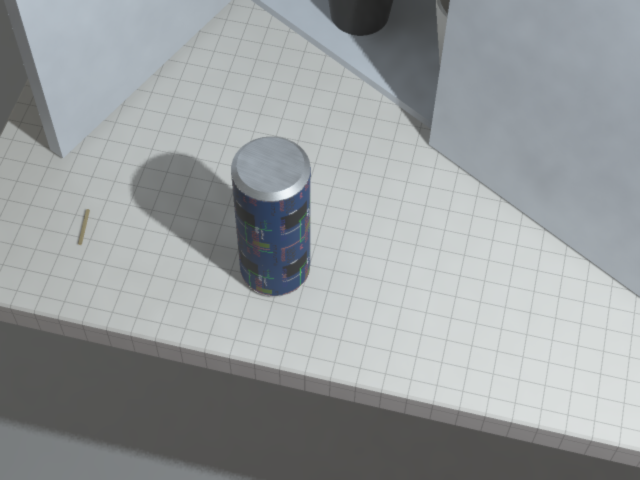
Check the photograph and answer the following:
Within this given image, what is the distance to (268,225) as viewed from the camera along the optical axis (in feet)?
2.57

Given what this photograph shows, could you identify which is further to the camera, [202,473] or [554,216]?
[202,473]

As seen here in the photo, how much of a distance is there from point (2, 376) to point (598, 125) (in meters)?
0.98

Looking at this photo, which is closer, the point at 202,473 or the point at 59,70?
the point at 59,70

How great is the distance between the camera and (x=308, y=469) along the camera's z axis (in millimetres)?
1450

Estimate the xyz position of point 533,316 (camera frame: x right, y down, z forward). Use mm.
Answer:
(158, 57, 862)

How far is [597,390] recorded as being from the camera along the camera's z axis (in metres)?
0.83

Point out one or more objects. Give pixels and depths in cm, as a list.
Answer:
- can [272,214]: 77.2 cm

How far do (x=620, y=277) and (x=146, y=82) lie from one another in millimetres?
419

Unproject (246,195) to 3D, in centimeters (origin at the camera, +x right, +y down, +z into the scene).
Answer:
(-4.8, -2.9, 76.2)

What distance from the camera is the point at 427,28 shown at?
3.293 ft

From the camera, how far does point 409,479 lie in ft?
4.74

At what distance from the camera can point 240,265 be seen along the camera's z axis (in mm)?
862

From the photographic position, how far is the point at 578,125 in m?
0.79

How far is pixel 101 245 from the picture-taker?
89.2 centimetres

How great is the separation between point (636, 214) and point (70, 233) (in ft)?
1.39

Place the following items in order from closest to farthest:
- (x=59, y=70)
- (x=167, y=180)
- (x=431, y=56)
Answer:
(x=59, y=70), (x=167, y=180), (x=431, y=56)

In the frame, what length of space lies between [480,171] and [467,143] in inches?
1.06
